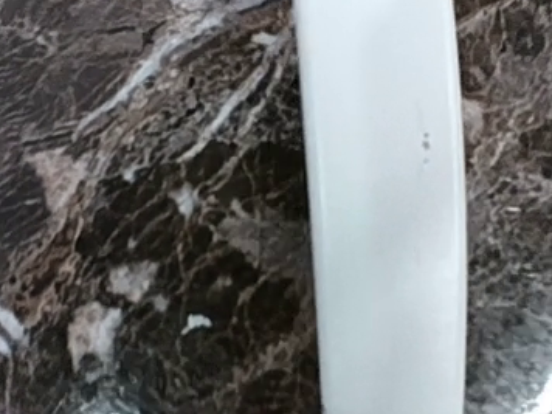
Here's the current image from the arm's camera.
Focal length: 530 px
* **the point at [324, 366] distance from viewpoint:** 0.095 m
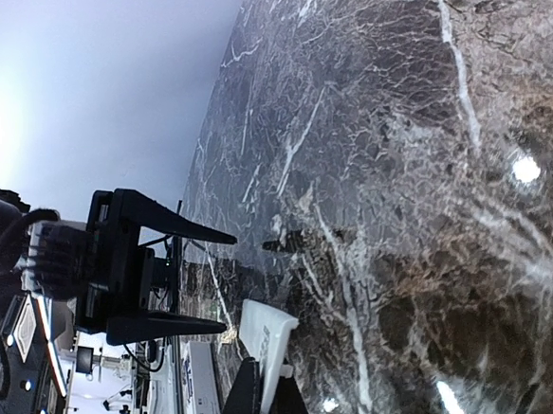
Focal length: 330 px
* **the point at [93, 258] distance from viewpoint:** 0.187 m
